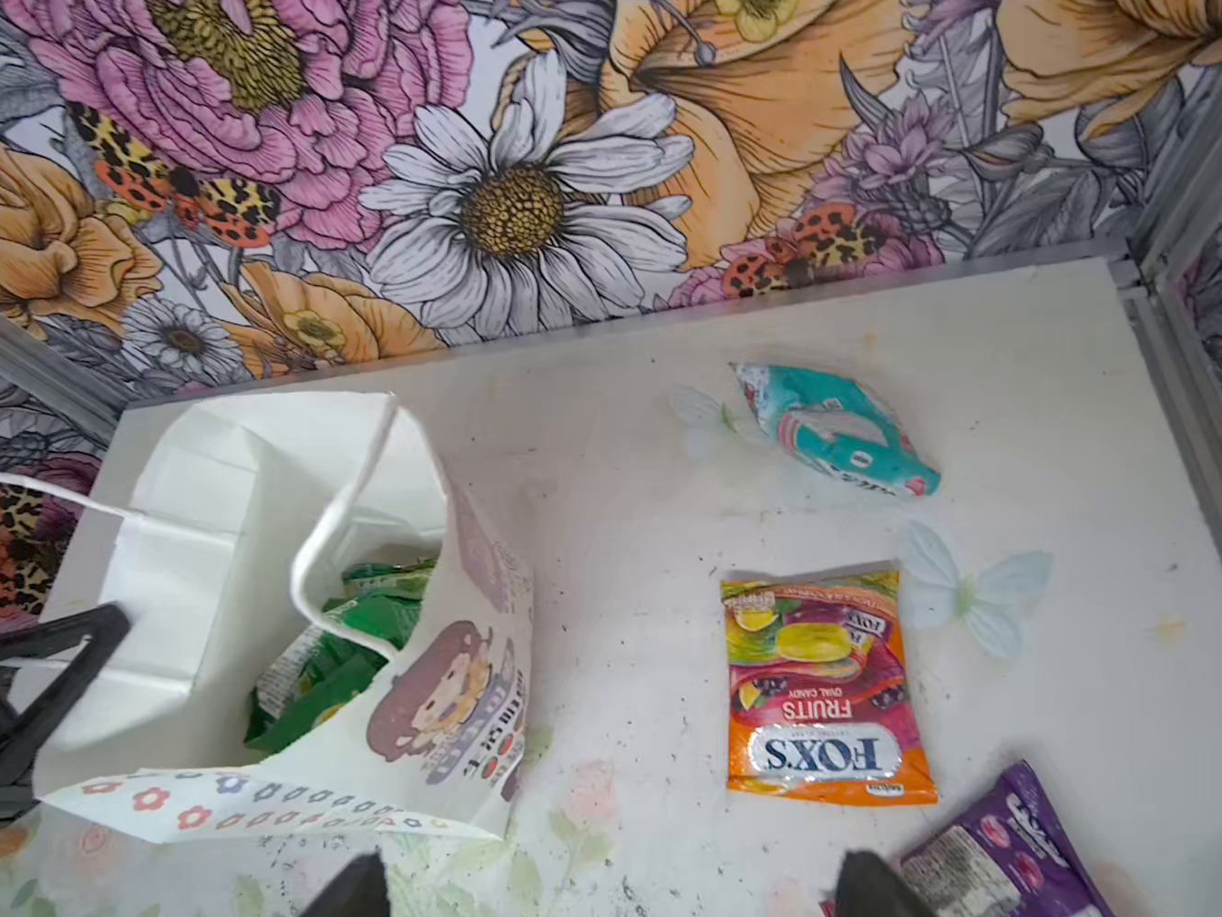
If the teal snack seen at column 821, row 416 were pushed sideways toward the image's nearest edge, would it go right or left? right
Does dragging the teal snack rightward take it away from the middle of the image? yes
